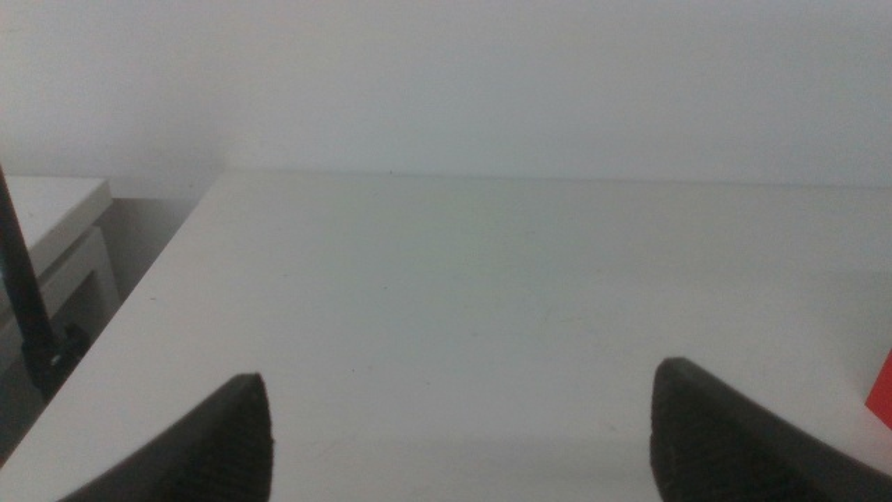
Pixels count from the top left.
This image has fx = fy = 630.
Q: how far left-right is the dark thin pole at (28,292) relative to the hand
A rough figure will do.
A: Approximately 26 cm to the left.
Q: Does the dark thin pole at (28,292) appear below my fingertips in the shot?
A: No.
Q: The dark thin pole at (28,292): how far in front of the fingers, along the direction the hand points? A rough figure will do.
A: Looks like 26 cm.
